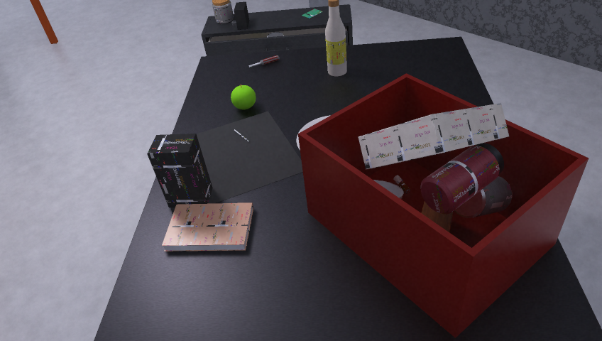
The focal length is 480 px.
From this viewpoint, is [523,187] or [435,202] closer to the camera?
[435,202]

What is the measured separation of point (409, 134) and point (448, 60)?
824 millimetres

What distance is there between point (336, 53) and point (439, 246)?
855 millimetres

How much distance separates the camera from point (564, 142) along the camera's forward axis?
2318mm

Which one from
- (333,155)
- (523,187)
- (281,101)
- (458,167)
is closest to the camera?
(458,167)

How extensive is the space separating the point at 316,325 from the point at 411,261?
205 mm

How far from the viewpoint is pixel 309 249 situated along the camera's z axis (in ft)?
3.239

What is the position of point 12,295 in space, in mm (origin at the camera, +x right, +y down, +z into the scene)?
(-1179, 509, 1960)

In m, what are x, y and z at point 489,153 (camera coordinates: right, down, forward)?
(0.325, -0.030, 0.828)

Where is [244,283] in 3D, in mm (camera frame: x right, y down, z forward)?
(-110, 222, 939)

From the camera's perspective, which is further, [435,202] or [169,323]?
[169,323]

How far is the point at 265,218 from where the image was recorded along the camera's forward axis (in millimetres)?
1064

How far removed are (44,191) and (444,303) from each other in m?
2.254

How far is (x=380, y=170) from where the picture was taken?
1.138m

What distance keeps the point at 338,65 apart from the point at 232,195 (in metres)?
0.571

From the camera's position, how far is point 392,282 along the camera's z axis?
2.948 ft

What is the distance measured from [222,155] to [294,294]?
47.5cm

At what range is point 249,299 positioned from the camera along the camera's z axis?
2.989 ft

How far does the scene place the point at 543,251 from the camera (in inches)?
35.67

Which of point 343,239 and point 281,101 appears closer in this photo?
point 343,239

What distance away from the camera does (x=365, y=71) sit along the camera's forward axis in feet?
4.884

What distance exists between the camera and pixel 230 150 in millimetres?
1258

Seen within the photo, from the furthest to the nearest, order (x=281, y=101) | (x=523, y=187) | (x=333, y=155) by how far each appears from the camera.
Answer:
1. (x=281, y=101)
2. (x=523, y=187)
3. (x=333, y=155)
